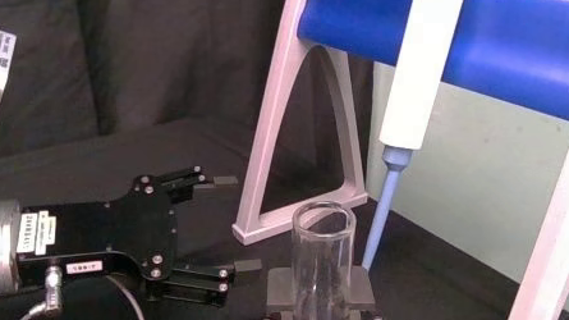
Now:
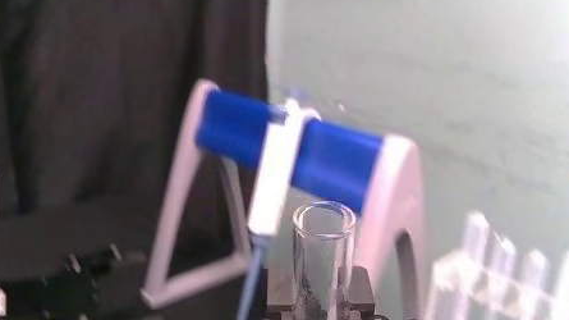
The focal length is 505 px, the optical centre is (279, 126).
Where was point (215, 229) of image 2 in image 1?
[314, 159]
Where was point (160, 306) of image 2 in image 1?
[254, 242]
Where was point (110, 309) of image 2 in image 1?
[192, 245]
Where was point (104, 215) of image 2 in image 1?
[189, 138]
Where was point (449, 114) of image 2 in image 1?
out of view
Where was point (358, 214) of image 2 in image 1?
[567, 119]
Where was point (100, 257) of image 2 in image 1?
[180, 180]
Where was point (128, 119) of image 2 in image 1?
[214, 30]
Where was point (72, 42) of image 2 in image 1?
out of view
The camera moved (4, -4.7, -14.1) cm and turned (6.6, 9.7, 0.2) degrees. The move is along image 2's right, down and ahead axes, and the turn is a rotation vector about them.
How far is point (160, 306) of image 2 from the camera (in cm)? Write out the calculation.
In image 1: (254, 242)
Lens distortion: small
With the camera's turn undone = (254, 242) rotated by (-6.6, -9.7, -0.2) degrees = (165, 309)
Shift in x = 165 − 160 = 5 px, too small to triangulate
Depth ≈ 62.1 cm
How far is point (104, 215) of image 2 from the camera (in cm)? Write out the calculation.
In image 1: (189, 138)
Lens distortion: small
With the camera's turn undone = (189, 138) rotated by (-6.6, -9.7, -0.2) degrees = (96, 199)
Shift in y = 199 − 215 = -16 px
Pixels from centre = 199 − 126 = 73 px
Depth = (focal length × move down − pixels from centre × move ahead) ÷ shift = (505 × (-4.7) − 73 × (-14.1)) ÷ (-16) = (-2373.5 − (-1029.3)) ÷ (-16) = -1344.2 ÷ (-16) = 84.0 cm
